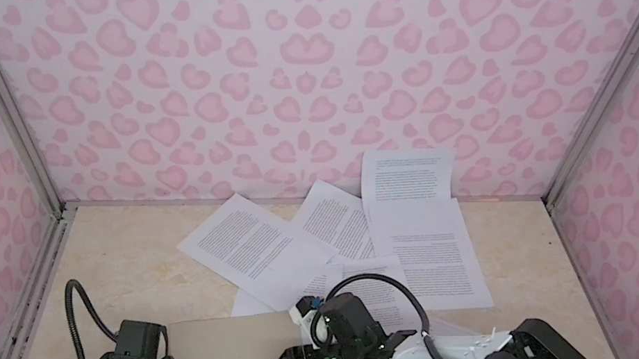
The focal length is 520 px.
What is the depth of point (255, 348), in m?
0.99
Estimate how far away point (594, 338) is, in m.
1.00
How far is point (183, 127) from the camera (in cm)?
111.0
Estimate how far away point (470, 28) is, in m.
0.95
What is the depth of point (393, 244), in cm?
114.8
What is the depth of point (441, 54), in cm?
99.0
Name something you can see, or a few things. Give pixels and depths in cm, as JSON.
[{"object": "white text sheet", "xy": [326, 202], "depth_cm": 123.4}]
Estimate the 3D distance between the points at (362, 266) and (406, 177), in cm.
25.6
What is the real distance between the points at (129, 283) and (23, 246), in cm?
26.9
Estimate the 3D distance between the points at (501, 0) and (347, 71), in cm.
29.2
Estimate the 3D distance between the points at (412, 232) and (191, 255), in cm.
49.8
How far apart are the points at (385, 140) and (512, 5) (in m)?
0.34
